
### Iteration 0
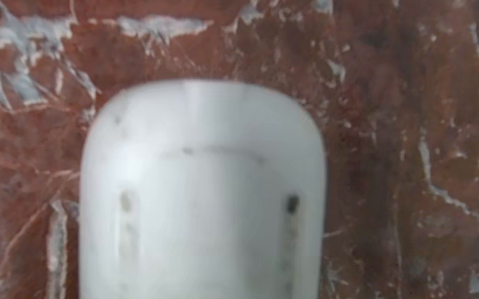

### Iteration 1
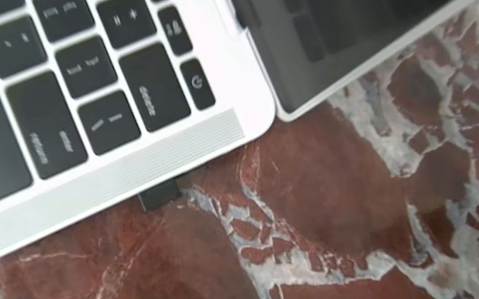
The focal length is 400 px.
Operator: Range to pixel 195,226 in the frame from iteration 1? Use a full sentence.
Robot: From where the picture was taken, pixel 195,226 in the frame from iteration 1 is about 14 cm away.
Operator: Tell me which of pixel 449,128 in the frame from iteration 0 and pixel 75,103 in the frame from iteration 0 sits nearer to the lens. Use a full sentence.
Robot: Of the two, pixel 449,128 in the frame from iteration 0 and pixel 75,103 in the frame from iteration 0, the one nearest the camera is pixel 75,103 in the frame from iteration 0.
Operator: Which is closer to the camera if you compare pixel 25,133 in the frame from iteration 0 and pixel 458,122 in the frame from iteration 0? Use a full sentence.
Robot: For pixel 25,133 in the frame from iteration 0 versus pixel 458,122 in the frame from iteration 0, closer to the camera is pixel 25,133 in the frame from iteration 0.
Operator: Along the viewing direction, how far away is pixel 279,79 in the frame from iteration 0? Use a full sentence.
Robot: The scene depth at pixel 279,79 in the frame from iteration 0 is 11 cm.
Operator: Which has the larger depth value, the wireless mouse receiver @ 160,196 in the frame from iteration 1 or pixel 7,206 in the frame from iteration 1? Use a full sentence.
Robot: From the camera's viewpoint, the farther of the wireless mouse receiver @ 160,196 in the frame from iteration 1 and pixel 7,206 in the frame from iteration 1 is the wireless mouse receiver @ 160,196 in the frame from iteration 1.
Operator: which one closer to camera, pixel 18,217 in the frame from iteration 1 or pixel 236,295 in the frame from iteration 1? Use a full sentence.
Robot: Pixel 18,217 in the frame from iteration 1 and pixel 236,295 in the frame from iteration 1 differ in depth, and the closer of them is pixel 18,217 in the frame from iteration 1.
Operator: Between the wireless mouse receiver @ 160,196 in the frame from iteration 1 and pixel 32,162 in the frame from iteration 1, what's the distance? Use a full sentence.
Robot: distance from the wireless mouse receiver @ 160,196 in the frame from iteration 1 to pixel 32,162 in the frame from iteration 1 is roughly 4 cm
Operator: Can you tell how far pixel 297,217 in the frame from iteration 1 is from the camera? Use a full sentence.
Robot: The z-distance from the camera to pixel 297,217 in the frame from iteration 1 is 15 cm.
